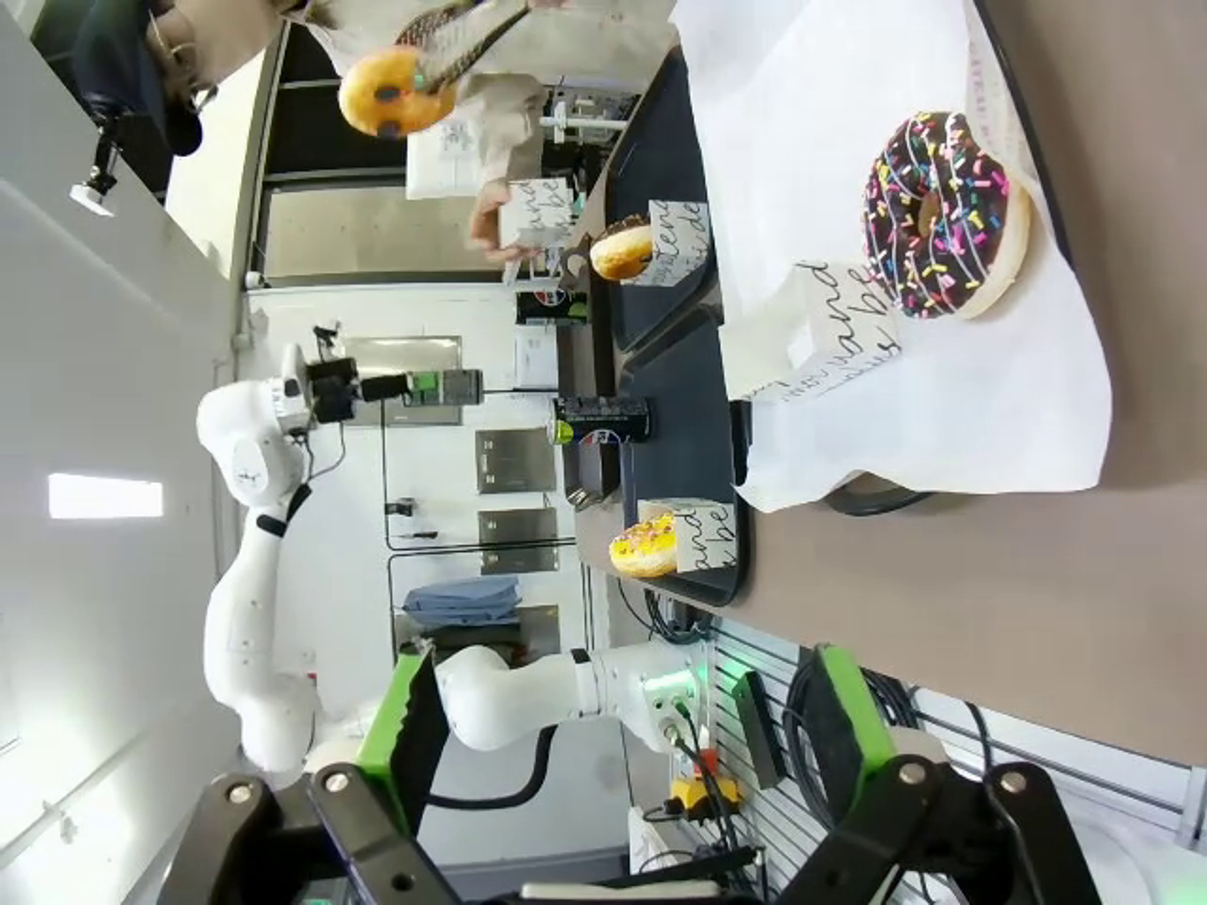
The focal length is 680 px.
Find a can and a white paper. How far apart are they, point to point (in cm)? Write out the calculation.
Can: pixel (585, 419), depth ≈ 75.1 cm
White paper: pixel (676, 221), depth ≈ 57.4 cm
Difference in the image plane ≈ 18.4 cm
Depth difference = 75.1 − 57.4 = 17.7 cm
Distance = √(difference in the image plane² + depth difference²) = √(18.4² + 17.7²) = 25.5 cm
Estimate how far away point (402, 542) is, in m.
3.716
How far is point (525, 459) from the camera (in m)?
3.872
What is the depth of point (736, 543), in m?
0.547
